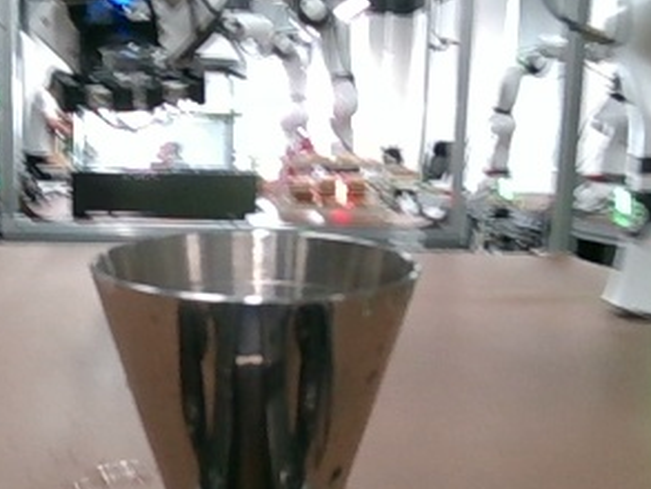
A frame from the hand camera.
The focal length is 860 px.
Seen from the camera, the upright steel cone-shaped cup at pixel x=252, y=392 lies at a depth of 107mm.
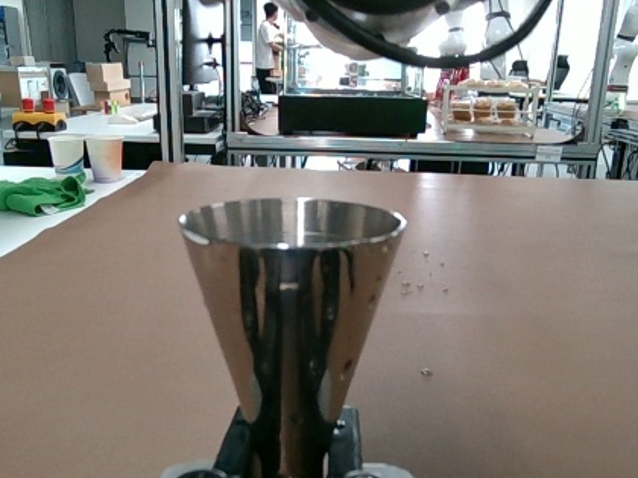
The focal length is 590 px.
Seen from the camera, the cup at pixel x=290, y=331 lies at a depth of 114mm.
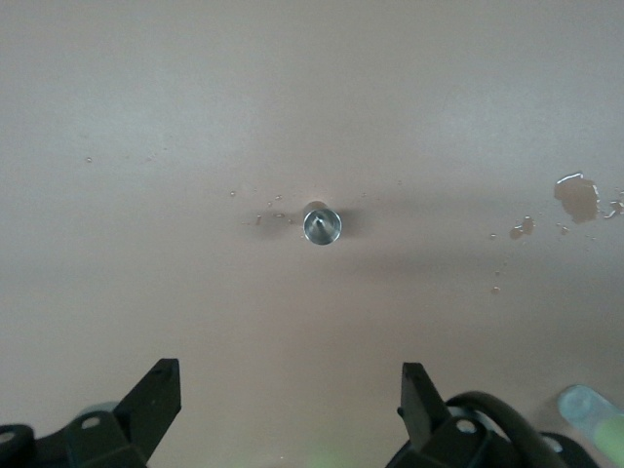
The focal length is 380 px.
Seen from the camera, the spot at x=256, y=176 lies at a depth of 574mm.
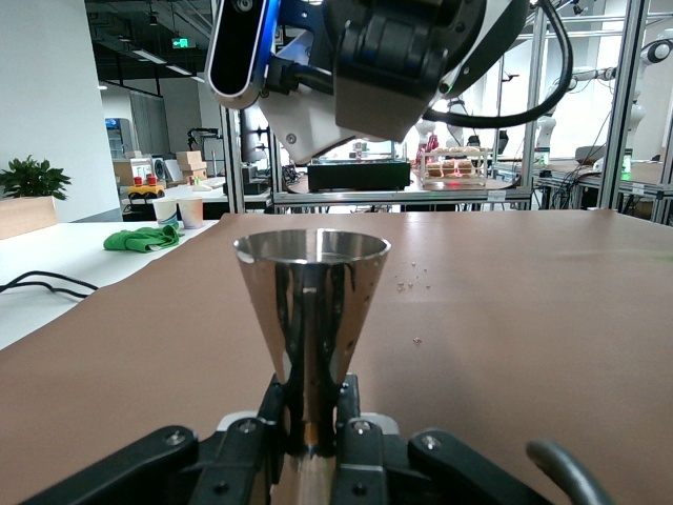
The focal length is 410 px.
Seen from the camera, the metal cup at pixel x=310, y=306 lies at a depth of 111mm.
